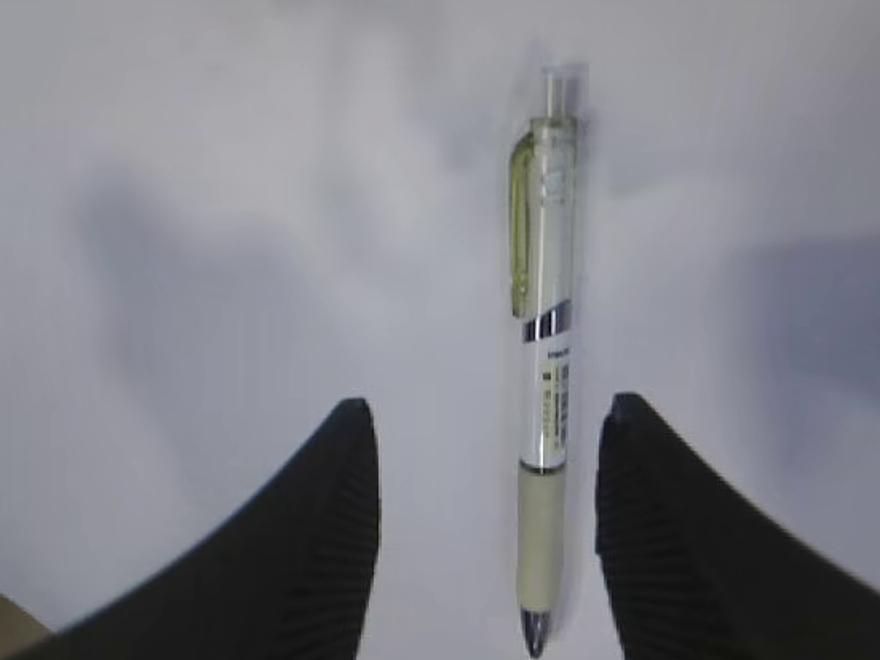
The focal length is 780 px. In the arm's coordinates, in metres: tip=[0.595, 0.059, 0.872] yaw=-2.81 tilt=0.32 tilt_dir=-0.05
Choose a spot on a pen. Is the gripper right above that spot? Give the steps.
Pen: pixel (542, 168)
Where the gripper would land: (562, 276)
Gap right in the picture ≈ -0.006 m
Gap up in the picture ≈ 0.025 m
Picture right, in the arm's axes = (cos(yaw), sin(yaw)) = (cos(-2.81), sin(-2.81)) = (-0.946, -0.326)
Picture up, in the arm's axes = (-sin(yaw), cos(yaw)) = (0.326, -0.946)
Move = gap right × picture right + gap up × picture up = -0.006 × (-0.946, -0.326) + 0.025 × (0.326, -0.946) = (0.014, -0.022) m
Goal = tip + move = (0.595, 0.059) + (0.014, -0.022) = (0.609, 0.037) m
Length of the move = √(0.014² + (-0.022)²) = 0.026 m
Lined up (within 0.02 m)? 0.026 ≥ 0.02, so no
